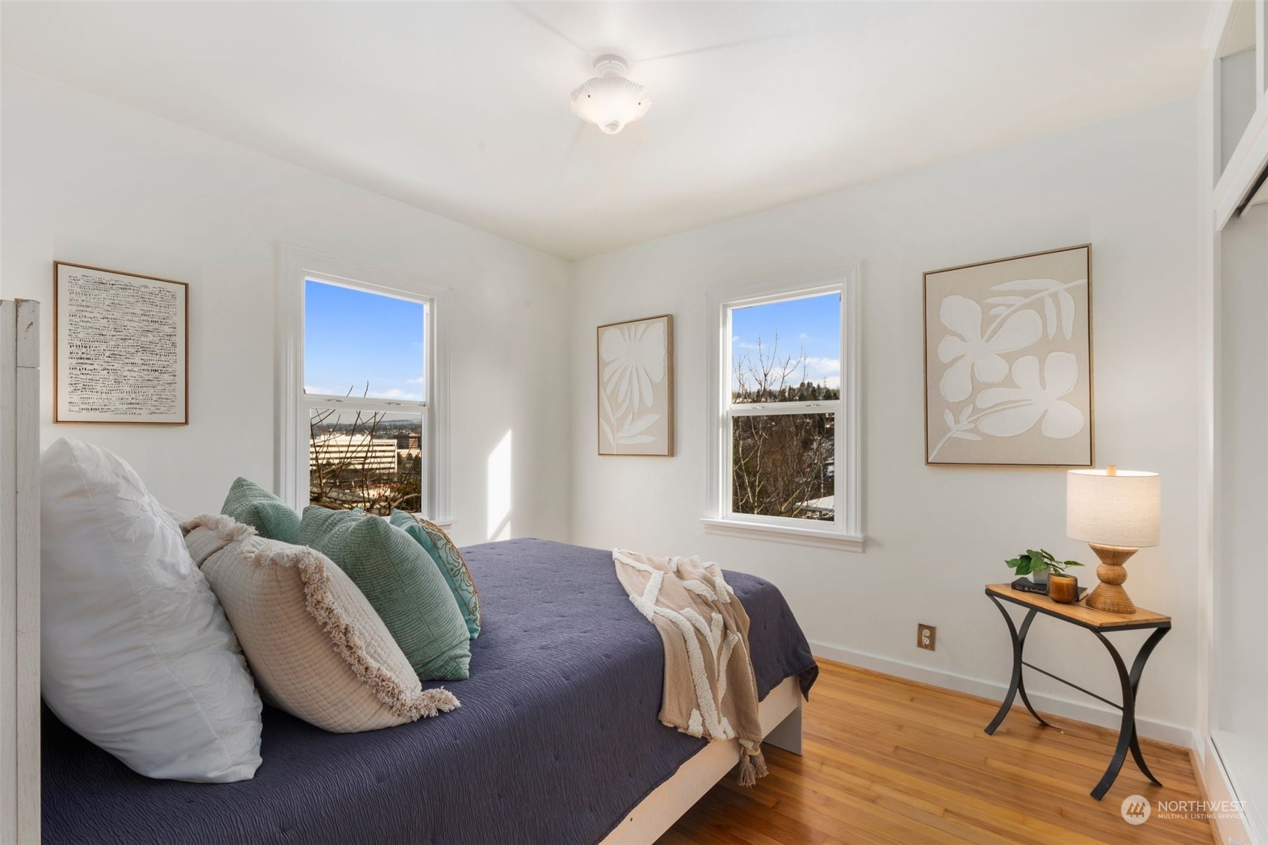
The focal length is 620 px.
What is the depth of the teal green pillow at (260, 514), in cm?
162.6
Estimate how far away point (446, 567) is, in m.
1.667
